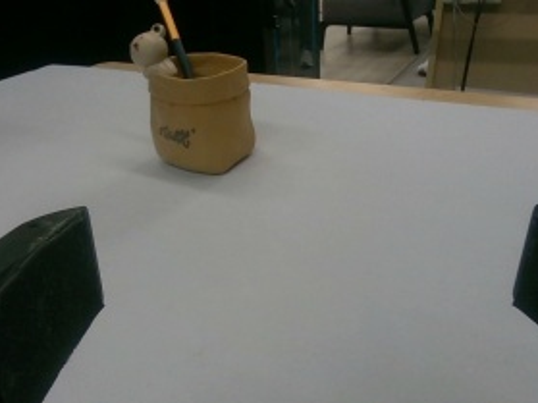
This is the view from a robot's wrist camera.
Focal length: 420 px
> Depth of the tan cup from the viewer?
Roughly 31.3 cm.
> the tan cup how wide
Roughly 7.7 cm.
